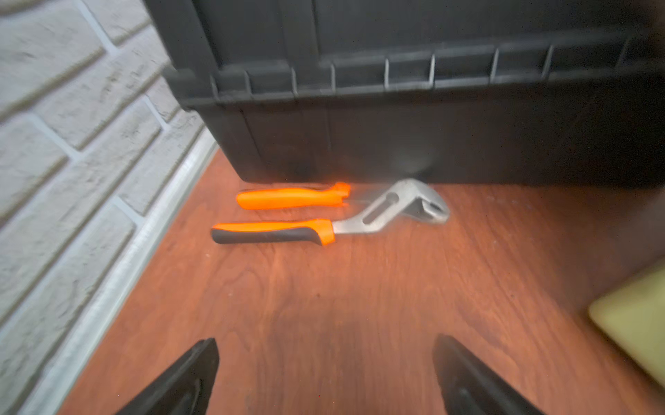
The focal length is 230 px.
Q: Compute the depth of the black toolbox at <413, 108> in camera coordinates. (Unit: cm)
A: 16.3
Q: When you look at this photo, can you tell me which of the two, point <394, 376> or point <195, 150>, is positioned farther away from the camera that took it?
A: point <195, 150>
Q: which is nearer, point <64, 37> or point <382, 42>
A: point <382, 42>
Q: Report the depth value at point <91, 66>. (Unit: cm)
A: 25.1
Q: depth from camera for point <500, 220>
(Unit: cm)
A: 20.0
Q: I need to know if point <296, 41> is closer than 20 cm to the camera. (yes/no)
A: yes
